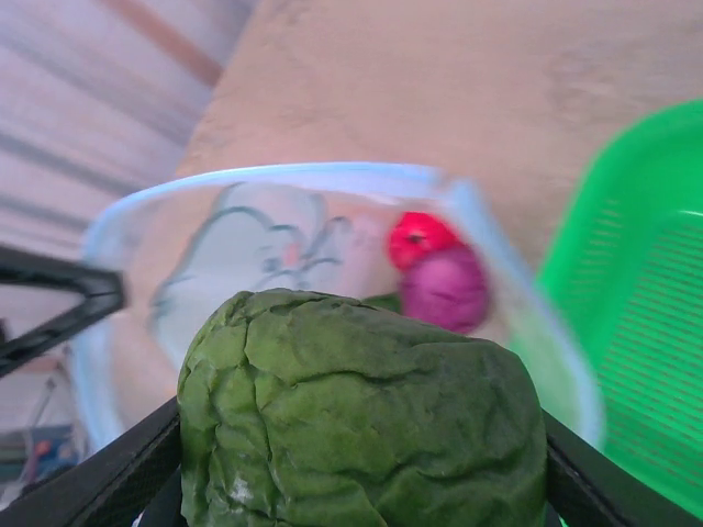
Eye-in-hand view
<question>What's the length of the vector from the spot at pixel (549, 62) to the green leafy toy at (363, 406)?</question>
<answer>0.434 m.</answer>
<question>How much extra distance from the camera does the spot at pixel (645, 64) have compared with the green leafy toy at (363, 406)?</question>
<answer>0.293 m.</answer>
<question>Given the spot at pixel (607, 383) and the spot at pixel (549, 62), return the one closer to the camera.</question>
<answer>The spot at pixel (607, 383).</answer>
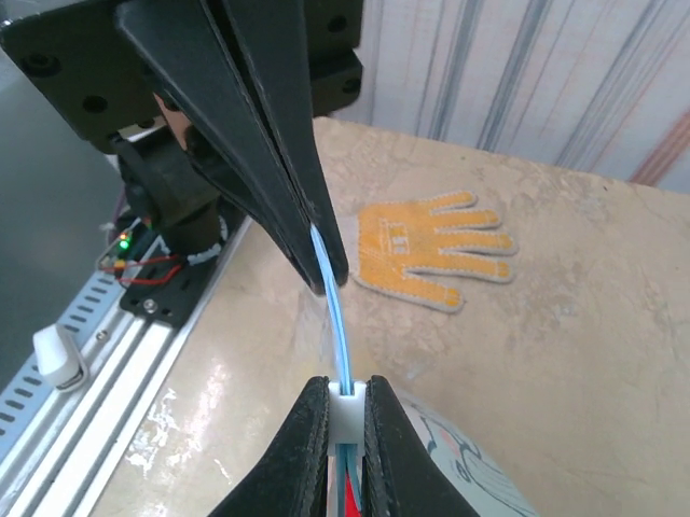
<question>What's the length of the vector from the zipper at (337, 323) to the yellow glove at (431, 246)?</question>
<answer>0.385 m.</answer>
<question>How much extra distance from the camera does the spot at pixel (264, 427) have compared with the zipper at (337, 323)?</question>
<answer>0.264 m.</answer>
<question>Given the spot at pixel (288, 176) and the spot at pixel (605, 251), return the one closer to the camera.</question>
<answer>The spot at pixel (288, 176).</answer>
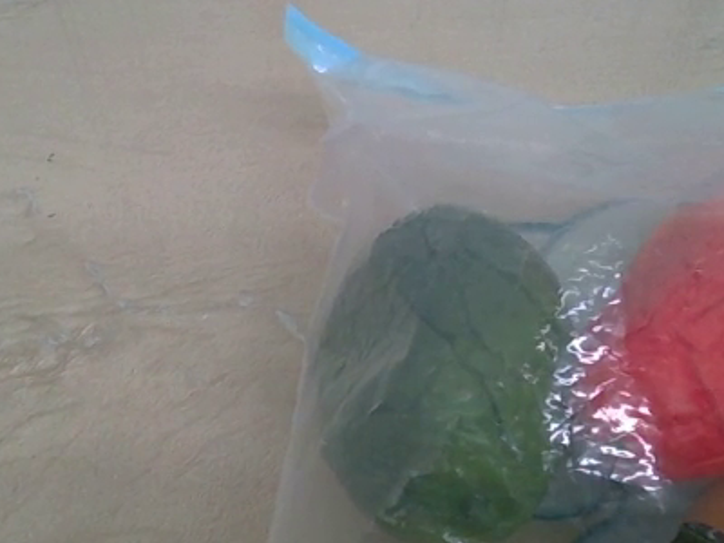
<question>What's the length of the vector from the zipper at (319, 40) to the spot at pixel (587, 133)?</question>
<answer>0.118 m.</answer>
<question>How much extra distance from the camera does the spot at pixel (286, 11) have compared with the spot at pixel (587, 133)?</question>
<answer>0.050 m.</answer>
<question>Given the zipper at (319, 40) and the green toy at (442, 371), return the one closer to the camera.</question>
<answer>The green toy.</answer>
